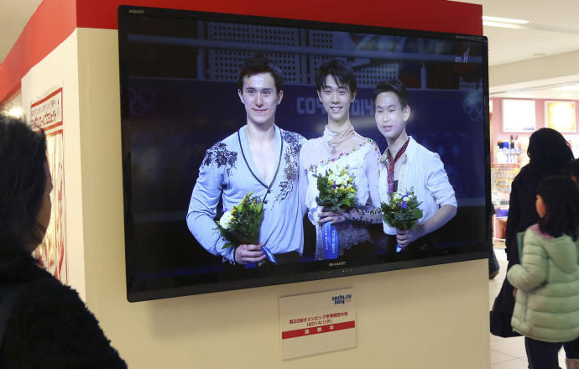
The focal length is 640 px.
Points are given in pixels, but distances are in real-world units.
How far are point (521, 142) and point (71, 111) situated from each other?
1277 cm

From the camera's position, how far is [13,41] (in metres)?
7.94

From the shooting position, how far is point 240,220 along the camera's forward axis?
2.08 metres

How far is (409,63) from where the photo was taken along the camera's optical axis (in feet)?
7.71

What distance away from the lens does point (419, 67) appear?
93.4 inches

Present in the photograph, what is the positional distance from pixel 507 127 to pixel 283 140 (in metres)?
13.2

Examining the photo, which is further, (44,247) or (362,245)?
(44,247)

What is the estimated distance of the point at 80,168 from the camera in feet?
6.55

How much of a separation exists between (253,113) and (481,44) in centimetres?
100

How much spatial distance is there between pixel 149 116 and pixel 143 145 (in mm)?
90

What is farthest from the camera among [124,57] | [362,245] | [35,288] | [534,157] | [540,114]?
[540,114]

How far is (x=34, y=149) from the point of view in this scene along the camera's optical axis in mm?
1292

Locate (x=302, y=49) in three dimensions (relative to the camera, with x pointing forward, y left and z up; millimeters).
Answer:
(2187, -45, 456)

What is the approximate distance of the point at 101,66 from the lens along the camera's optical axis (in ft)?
6.63

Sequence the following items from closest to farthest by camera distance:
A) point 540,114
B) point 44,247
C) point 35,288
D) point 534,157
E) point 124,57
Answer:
point 35,288, point 124,57, point 44,247, point 534,157, point 540,114

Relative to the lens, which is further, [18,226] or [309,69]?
[309,69]

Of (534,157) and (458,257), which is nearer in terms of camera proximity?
(458,257)

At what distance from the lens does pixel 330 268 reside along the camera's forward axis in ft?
7.32

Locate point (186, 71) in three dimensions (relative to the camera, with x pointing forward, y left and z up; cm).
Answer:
(201, 32, 35)

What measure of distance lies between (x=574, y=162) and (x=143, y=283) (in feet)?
8.07

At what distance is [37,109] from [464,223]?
1742 millimetres

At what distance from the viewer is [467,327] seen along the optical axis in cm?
264

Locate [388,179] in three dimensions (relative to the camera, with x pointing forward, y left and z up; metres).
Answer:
(2.32, -0.36, 0.02)
